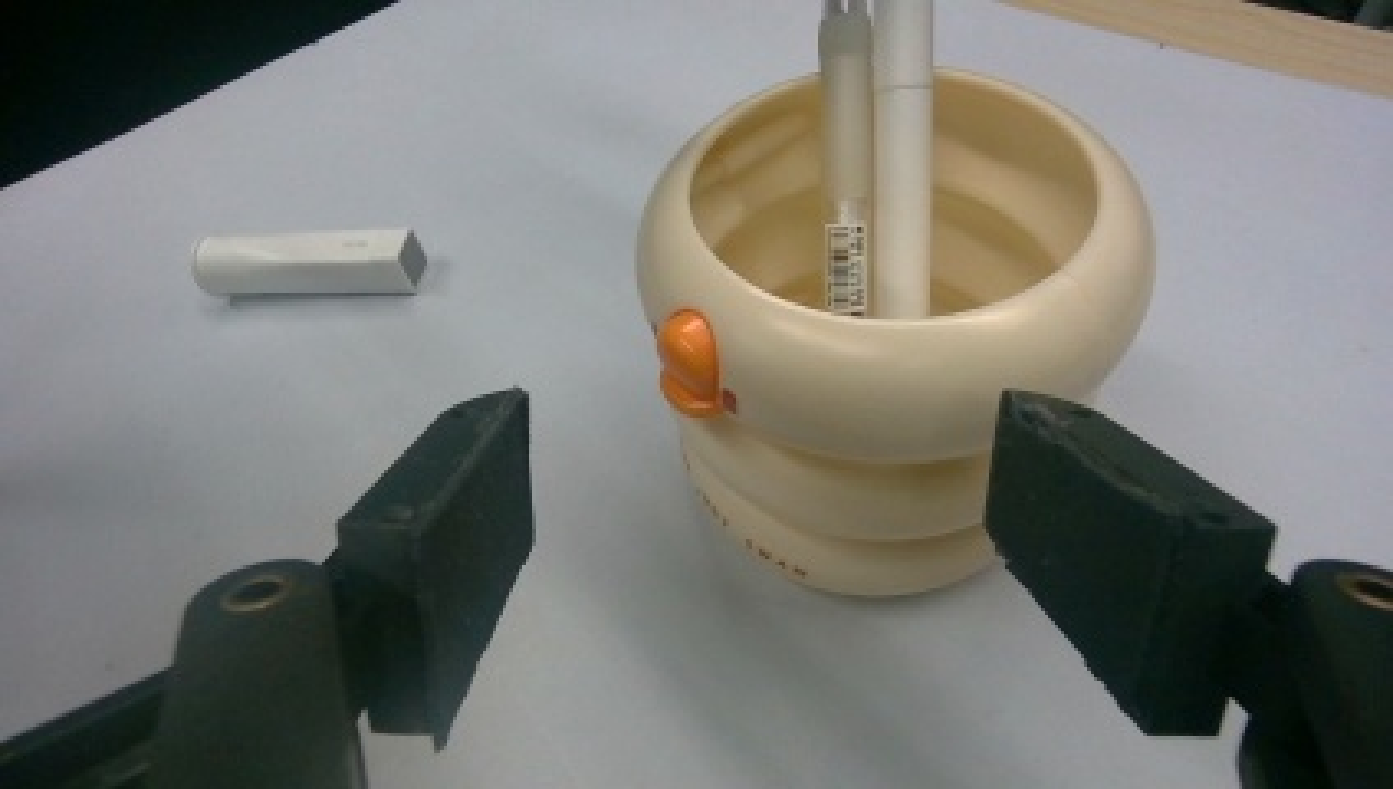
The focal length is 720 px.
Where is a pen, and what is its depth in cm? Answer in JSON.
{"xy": [878, 149], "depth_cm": 15.7}
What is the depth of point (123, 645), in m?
0.209
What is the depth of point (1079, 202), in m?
0.144
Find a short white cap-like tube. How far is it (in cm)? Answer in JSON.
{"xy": [310, 258], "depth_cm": 27.7}
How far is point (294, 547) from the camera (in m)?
0.221
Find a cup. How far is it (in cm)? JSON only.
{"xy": [898, 346], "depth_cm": 11.5}
